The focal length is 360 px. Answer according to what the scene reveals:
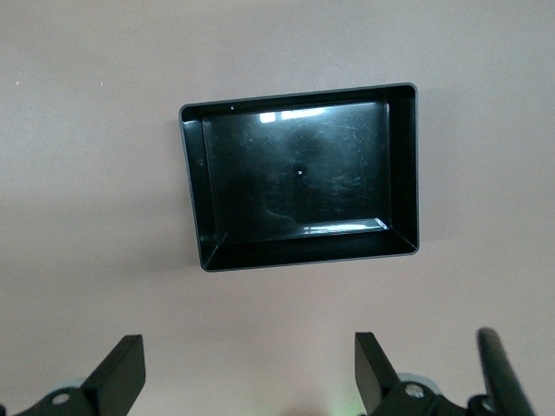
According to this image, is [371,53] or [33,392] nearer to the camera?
[371,53]

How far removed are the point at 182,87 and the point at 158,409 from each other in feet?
2.02

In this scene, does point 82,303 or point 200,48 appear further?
point 82,303

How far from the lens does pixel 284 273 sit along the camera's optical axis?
0.64 metres

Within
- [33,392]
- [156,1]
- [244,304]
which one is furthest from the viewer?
[33,392]

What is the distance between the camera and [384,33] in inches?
21.68

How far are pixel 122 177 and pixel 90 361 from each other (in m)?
0.37

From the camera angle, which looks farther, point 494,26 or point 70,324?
point 70,324

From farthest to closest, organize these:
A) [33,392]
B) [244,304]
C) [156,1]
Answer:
[33,392]
[244,304]
[156,1]

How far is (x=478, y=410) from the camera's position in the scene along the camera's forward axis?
0.10m

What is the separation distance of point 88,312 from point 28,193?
23.7 cm

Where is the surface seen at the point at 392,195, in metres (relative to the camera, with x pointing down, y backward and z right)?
(-0.021, -0.597, 0.191)

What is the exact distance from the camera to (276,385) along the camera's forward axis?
2.247ft

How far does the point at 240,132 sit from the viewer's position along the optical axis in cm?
58.6

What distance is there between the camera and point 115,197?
61.0 centimetres

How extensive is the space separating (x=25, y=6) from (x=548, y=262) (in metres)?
0.96

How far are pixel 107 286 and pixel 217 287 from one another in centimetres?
20.2

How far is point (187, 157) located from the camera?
50.2cm

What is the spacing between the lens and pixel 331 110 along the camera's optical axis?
0.58 meters

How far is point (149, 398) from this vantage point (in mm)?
695

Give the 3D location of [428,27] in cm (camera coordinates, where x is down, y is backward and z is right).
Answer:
(-27.8, -54.8, 23.2)

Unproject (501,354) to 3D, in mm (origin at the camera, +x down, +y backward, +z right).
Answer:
(54, -131, 83)

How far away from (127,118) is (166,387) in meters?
0.51
